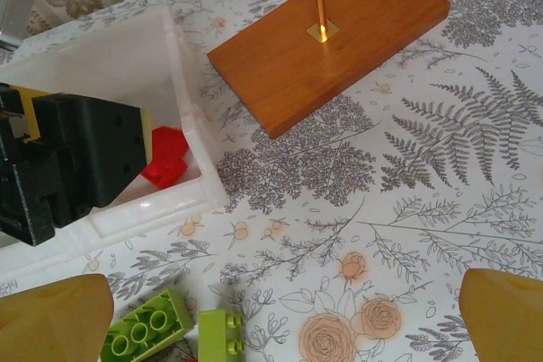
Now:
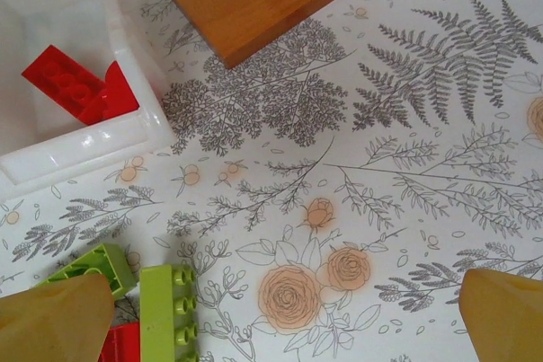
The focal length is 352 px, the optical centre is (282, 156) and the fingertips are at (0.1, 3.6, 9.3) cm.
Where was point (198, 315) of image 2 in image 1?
[245, 357]
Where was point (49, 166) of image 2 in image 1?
[128, 223]
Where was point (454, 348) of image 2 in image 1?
out of view
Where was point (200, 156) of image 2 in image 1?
[248, 214]
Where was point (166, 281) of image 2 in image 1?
[220, 324]
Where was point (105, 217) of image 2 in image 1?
[168, 267]
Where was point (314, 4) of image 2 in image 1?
[344, 82]
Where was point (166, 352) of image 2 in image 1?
out of view
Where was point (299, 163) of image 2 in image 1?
[334, 220]
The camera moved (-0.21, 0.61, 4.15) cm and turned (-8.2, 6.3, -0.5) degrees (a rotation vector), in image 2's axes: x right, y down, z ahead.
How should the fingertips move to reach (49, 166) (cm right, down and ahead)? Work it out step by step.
Match in image 1: (128, 223)
Lens distortion: small
Without the rotation = (128, 223) rotated by (8.2, -6.3, 0.5) degrees = (82, 173)
Disparity in x = 82 - 49 = 33 px
Pixels from centre = 82 - 282 = -200 px
Depth = (focal length · move right - pixels from centre · move ahead) / disparity = (352 · (-0.21) - (-200) · 4.15) / 33 = (-73.92 - (-830)) / 33 = 756.08 / 33 = 22.9 cm
Right of the camera ≈ -15.3 cm
Down from the camera ≈ 0.6 cm
Offset = (right, down, depth) - fingertips = (-15.3, 0.6, 22.9) - (0.1, 3.6, 9.3) = (-15.4, -3.0, 13.6) cm
Between the fingers? no
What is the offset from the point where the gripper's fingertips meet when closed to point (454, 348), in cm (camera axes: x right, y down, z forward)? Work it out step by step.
Match in image 1: out of view, so can't triangulate
Depth ≈ 20.4 cm
Right of the camera ≈ 10.1 cm
Down from the camera ≈ 11.2 cm
Offset = (right, down, depth) - fingertips = (10.1, 11.2, 20.4) - (0.1, 3.6, 9.3) = (10.0, 7.6, 11.1) cm
Between the fingers? no
